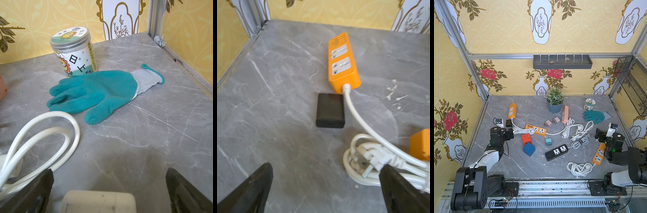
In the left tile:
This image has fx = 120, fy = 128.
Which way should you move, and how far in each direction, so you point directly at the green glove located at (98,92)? 1.6 centimetres to the left, then 1.1 centimetres up
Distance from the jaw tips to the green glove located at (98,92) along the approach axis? 15.1 centimetres
